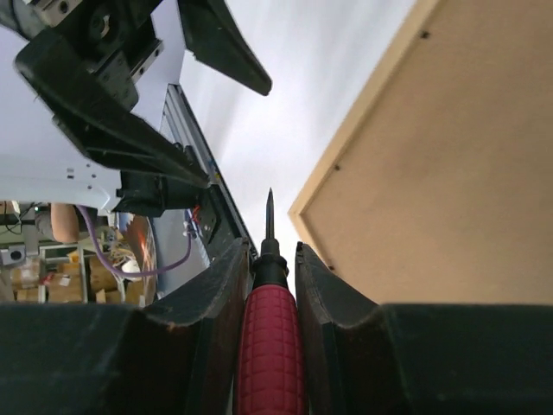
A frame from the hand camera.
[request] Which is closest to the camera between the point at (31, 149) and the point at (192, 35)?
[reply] the point at (192, 35)
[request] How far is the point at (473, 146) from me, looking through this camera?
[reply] 19.8cm
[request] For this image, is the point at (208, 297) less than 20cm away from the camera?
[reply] yes
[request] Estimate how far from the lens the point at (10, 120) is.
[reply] 67.9cm
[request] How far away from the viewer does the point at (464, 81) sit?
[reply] 20.1cm
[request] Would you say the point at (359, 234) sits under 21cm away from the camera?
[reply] no
